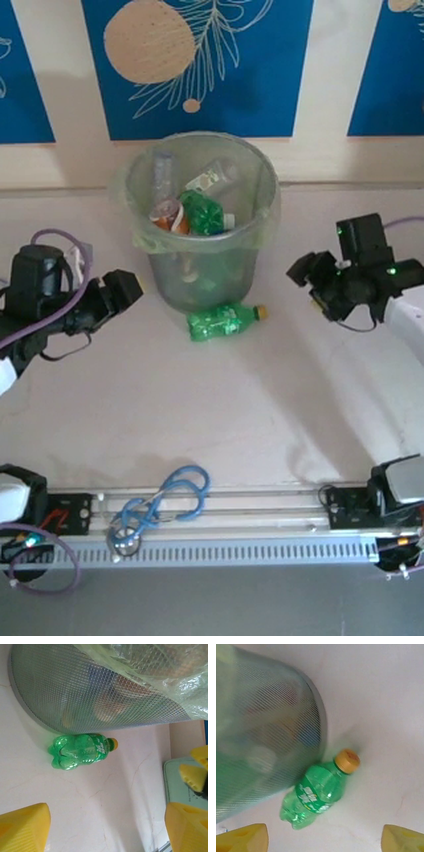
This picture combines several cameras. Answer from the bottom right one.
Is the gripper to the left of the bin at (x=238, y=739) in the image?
No.
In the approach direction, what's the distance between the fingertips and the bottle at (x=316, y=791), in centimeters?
14.7 cm.
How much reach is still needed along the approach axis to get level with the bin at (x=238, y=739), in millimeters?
101 mm.
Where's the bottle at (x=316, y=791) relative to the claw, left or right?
Left.
